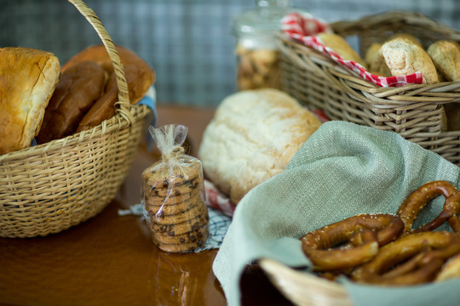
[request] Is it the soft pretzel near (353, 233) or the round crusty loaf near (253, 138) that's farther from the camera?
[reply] the round crusty loaf
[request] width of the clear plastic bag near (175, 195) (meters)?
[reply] 0.077 m
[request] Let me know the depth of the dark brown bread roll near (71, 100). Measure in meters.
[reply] 0.902 m
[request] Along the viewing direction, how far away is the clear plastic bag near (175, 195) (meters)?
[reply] 0.839 m
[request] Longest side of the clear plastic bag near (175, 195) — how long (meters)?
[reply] 0.159 m
